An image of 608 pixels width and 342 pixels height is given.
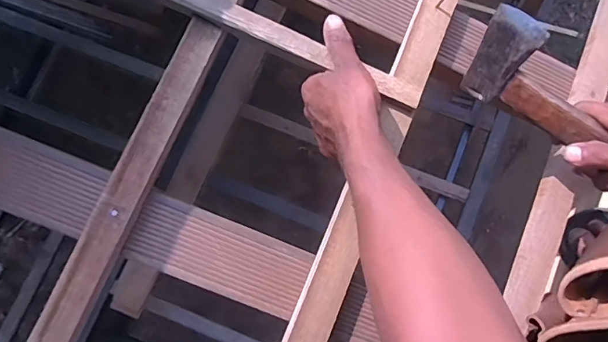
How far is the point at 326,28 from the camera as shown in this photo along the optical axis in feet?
1.51

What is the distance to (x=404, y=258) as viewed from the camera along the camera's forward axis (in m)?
0.30

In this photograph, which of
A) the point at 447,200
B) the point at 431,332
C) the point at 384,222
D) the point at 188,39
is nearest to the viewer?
the point at 431,332

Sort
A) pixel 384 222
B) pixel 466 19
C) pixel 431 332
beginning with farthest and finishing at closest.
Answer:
pixel 466 19
pixel 384 222
pixel 431 332

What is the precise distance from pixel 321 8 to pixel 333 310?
12.71 inches

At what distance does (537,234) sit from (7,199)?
52.5cm

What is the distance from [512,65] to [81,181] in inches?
16.84

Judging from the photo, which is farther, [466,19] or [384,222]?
[466,19]

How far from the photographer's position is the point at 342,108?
413 mm

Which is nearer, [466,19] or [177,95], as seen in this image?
[177,95]

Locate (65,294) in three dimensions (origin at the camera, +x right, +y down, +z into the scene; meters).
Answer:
(-0.205, 0.108, 0.435)

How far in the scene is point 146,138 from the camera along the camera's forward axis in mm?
464

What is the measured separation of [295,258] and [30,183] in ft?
0.85

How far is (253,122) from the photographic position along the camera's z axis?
2964mm

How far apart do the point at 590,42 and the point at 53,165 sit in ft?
1.94

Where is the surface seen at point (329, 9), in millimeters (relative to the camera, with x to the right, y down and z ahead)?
(30, -179, 518)

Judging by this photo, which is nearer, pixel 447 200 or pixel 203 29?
pixel 203 29

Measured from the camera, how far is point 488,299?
0.28 metres

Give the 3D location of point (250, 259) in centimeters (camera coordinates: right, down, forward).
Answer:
(-5.2, 8.9, 48.1)

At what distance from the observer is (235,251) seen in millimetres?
480

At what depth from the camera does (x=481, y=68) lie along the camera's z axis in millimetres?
444

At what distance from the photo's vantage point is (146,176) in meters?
0.46

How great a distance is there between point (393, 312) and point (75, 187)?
1.111ft
